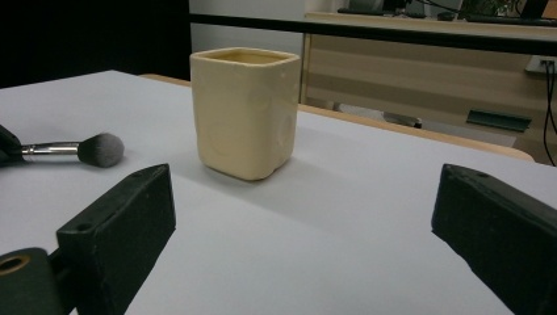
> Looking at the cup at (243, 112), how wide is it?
3.8 inches wide.
